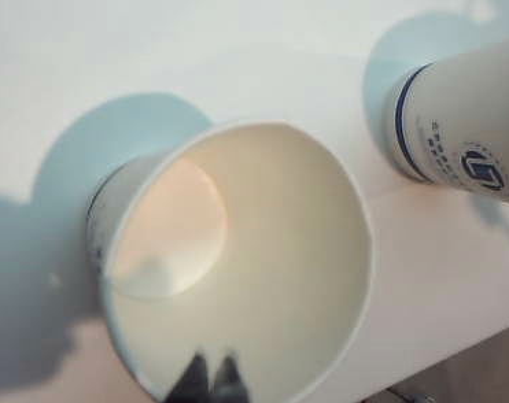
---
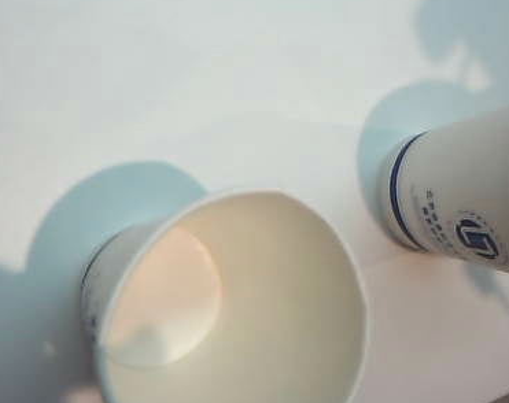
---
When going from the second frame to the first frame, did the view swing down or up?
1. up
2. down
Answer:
2.
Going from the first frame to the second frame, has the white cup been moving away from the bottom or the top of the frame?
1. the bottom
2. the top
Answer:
2.
